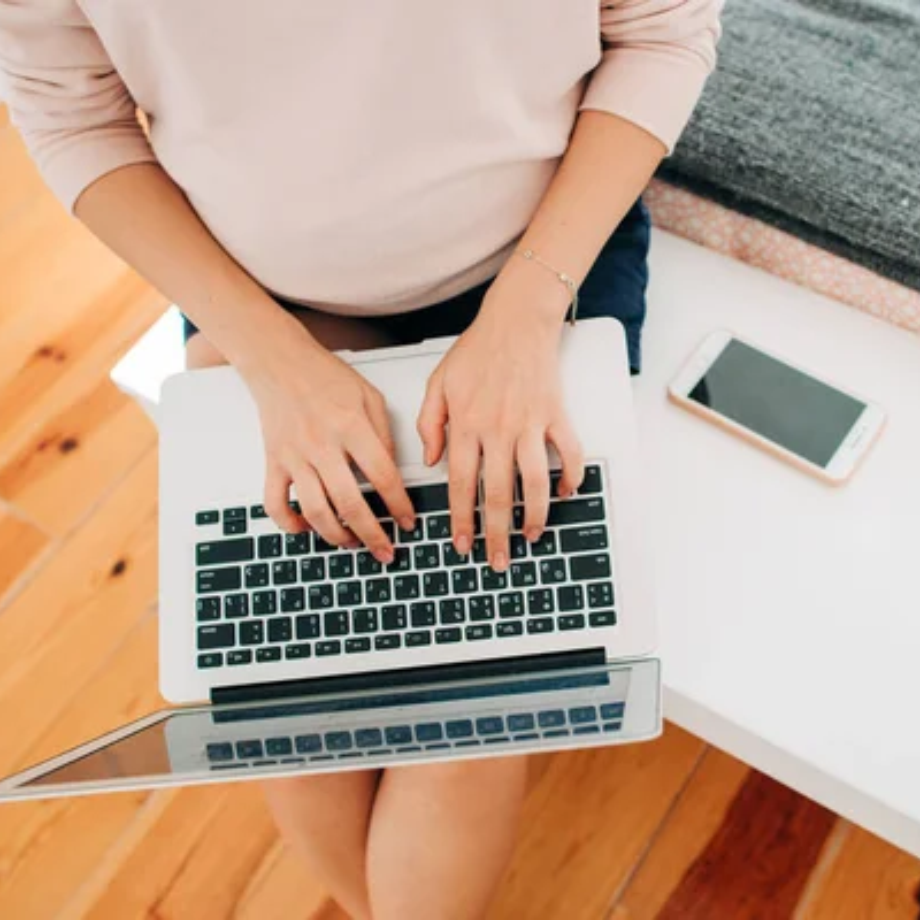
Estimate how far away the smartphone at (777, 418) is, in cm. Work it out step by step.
Edges: (685, 361), (868, 453)
Actual size across the view ≈ 17.8 cm
Size in the image = √((868 − 685)² + (453 − 361)²) = 205 px
Focal length ≈ 970 px
Depth = focal length × actual size / size in the image = 970 × 17.8 / 205 = 84.2 cm
